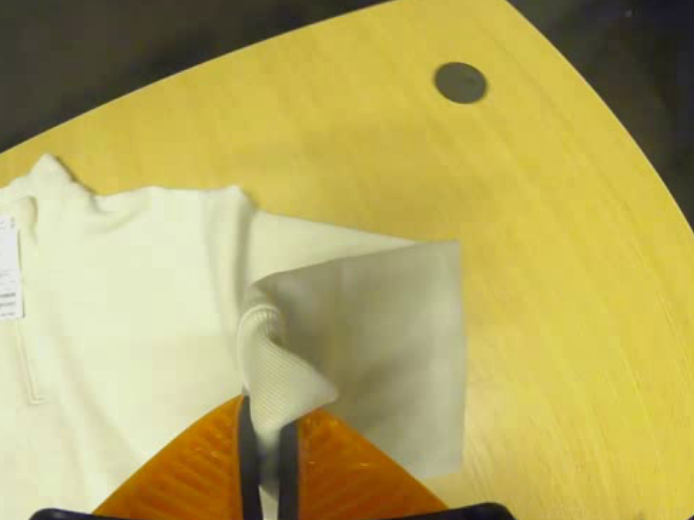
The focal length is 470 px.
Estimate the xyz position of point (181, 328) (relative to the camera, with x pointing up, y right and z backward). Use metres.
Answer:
(-0.065, -0.128, -0.345)

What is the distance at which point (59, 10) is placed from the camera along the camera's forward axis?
0.289 m

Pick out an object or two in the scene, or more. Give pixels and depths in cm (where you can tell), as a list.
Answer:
- ribbed sleeve cuff (278, 373): 14.3 cm
- lifted sleeve (388, 331)
- cream long-sleeved garment (96, 331): 34.2 cm
- wooden table (579, 247): 39.6 cm

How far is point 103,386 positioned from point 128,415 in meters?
0.035

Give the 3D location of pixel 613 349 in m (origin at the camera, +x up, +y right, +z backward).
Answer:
(-0.101, 0.248, -0.367)

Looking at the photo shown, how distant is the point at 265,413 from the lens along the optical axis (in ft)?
0.437

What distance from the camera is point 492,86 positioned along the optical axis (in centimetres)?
45.1

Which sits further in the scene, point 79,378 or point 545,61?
point 545,61

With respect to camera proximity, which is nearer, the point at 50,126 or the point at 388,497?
the point at 388,497

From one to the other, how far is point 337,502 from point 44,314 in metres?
0.370

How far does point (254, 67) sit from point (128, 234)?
251 mm

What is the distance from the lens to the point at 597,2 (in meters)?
0.565

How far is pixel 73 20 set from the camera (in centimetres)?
30.9

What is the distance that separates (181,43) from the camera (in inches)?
16.08

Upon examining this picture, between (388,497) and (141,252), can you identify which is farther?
(141,252)

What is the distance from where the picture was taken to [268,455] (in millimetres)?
123

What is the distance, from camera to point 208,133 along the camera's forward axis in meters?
0.431

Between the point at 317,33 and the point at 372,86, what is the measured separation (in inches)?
4.39
